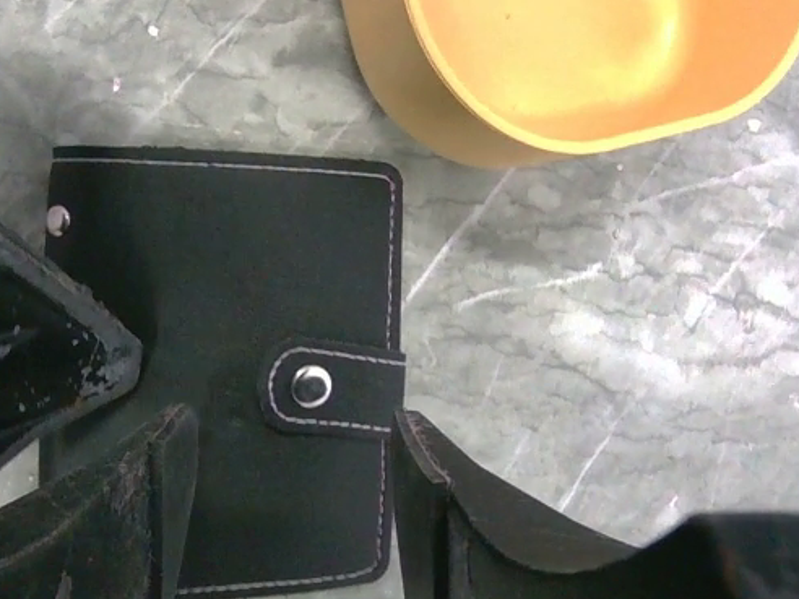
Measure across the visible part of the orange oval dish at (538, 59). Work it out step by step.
Real size ~ 9.7 cm
Edge pixels: (358, 60), (793, 60)
Apparent size = 793 - 358 = 435 px
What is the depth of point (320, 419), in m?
0.17
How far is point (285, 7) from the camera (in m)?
0.17
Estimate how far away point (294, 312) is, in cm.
16.3
